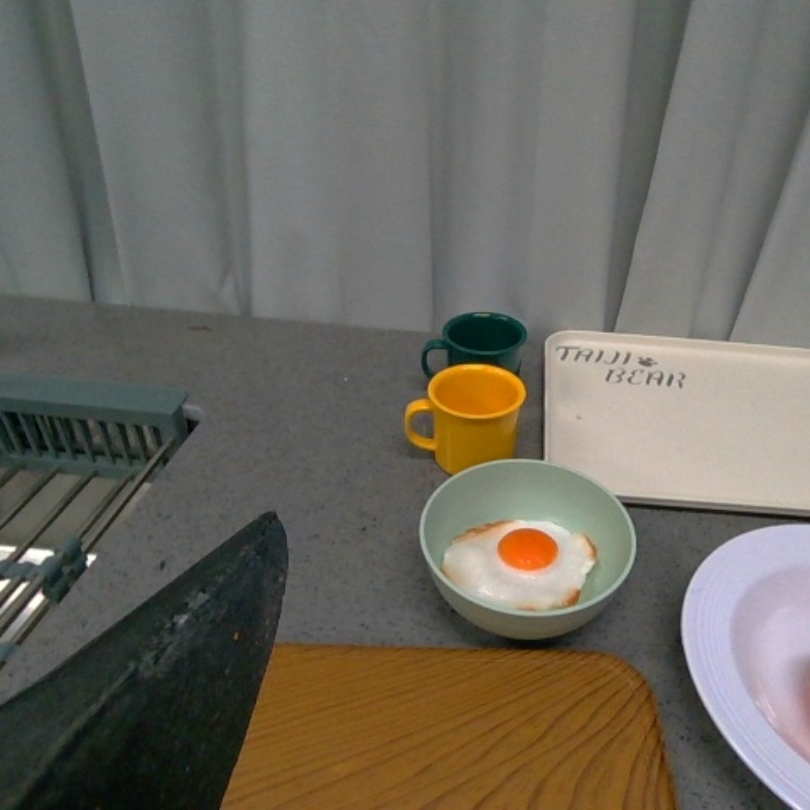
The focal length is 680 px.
Input: sideways + vertical offset from gripper axis to the plate at (768, 594)
In cm, please. Roughly is fine.
Output: You point straight at the plate at (768, 594) after moving 17 cm to the right and 25 cm down.
Input: Current distance from fingertips to the brown wood-grained board at (356, 726) in cm? Roughly is fine.
Output: Straight-line range from the fingertips to the brown wood-grained board at (356, 726): 30 cm.
Input: How would the gripper need to translate, in its own coordinates, for its tips to touch the fried egg at (513, 564) in cm? Roughly is fine.
Output: Using the gripper's own axes, the move from the fingertips to the fried egg at (513, 564) is 0 cm to the left, 23 cm down and 25 cm forward.
Input: From the fingertips, how far forward (along the gripper axis) is the plate at (768, 594) in cm? Roughly is fine.
Output: The approach-axis offset between the TCP and the plate at (768, 594) is 24 cm.
Input: How far does the hand need to go straight ahead to be even with the pale green bowl at (518, 488) in cm? Roughly is fine.
Output: Looking down the gripper's axis, the fingertips are behind the pale green bowl at (518, 488) by 31 cm.
